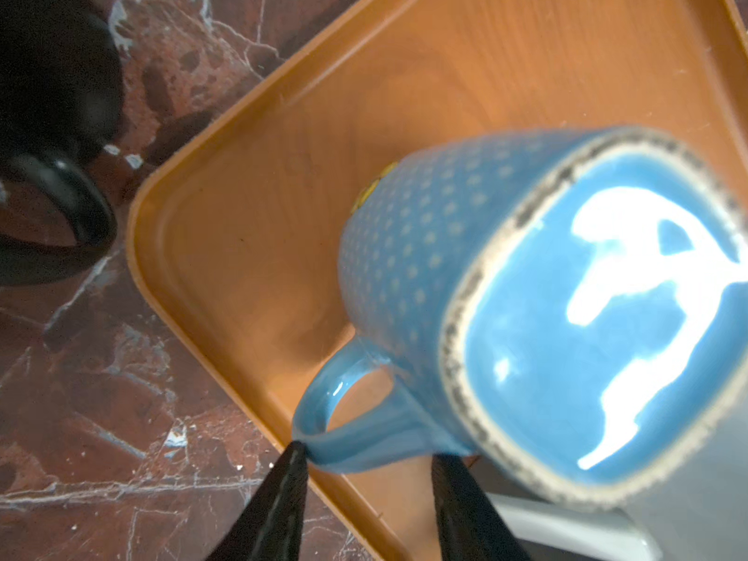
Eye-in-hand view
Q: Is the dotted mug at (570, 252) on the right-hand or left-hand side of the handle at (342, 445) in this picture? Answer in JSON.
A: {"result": "right"}
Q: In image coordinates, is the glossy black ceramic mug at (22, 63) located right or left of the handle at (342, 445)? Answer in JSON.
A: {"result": "left"}
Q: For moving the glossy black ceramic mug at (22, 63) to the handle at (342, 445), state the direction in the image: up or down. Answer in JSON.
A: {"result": "down"}
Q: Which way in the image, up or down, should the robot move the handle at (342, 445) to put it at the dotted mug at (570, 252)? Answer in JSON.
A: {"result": "up"}
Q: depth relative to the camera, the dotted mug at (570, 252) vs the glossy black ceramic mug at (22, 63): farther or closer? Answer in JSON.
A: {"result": "closer"}
